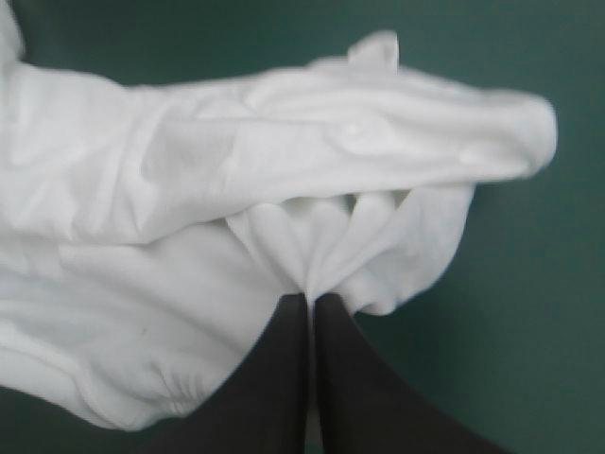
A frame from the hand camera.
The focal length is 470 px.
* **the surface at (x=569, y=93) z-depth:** 8.9 in.
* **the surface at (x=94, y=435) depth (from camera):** 10.2 in.
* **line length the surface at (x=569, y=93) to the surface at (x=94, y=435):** 12.0 in.
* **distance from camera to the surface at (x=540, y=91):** 9.1 in.
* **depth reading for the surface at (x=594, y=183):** 8.8 in.
